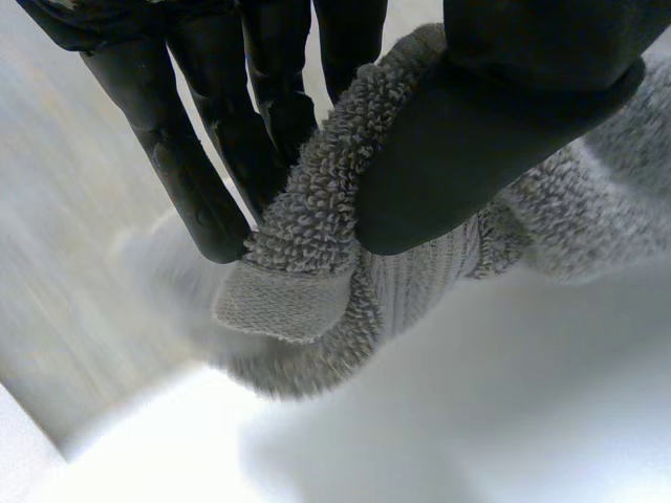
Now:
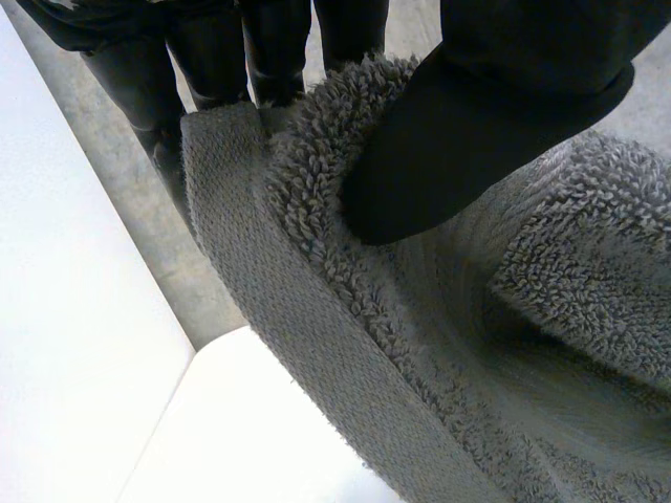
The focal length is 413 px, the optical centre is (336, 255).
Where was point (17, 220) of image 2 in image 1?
out of view
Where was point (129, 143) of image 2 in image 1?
out of view
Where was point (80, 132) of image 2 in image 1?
out of view
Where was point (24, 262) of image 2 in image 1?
out of view
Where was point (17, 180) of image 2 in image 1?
out of view
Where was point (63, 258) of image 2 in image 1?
out of view
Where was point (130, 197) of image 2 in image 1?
out of view
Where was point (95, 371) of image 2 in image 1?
out of view
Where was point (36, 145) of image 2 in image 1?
out of view
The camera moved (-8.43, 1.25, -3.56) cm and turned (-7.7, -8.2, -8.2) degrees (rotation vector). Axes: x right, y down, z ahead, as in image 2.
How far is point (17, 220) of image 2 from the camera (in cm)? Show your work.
Match in image 1: out of view, so can't triangulate
Estimated depth ≈ 44.1 cm
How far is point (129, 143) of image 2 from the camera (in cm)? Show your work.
Match in image 1: out of view, so can't triangulate
Estimated depth ≈ 64.0 cm
